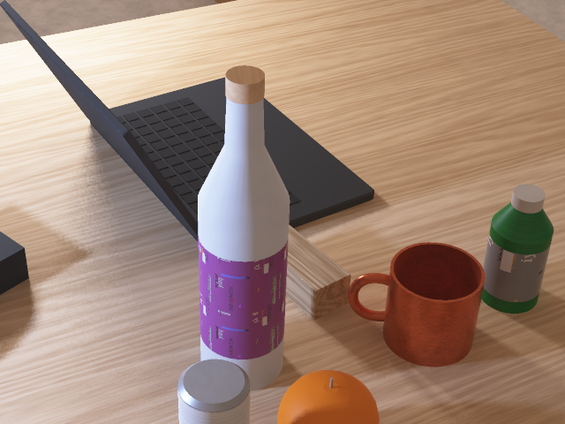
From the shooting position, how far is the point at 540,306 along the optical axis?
104.0 centimetres

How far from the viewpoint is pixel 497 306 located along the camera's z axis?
1.03 m

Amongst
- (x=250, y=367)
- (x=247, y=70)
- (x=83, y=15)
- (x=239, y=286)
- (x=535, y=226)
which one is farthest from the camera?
(x=83, y=15)

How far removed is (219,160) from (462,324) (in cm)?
28.3

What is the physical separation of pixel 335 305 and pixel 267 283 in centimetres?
17.1

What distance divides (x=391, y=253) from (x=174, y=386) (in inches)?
11.57

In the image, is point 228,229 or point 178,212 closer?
point 228,229

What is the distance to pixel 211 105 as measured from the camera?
4.317 feet

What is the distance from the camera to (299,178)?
118.9cm

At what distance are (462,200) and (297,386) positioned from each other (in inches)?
16.54

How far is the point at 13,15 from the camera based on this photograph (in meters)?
1.12

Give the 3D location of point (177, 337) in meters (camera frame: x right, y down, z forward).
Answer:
(-0.100, 0.120, 0.987)

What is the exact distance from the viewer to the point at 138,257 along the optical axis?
1.08 metres

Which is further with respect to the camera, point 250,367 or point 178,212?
point 178,212

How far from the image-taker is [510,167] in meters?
1.24

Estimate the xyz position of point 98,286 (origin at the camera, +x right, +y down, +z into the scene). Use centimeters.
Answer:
(-18.5, 7.5, 104.3)

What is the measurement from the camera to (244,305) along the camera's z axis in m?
0.87
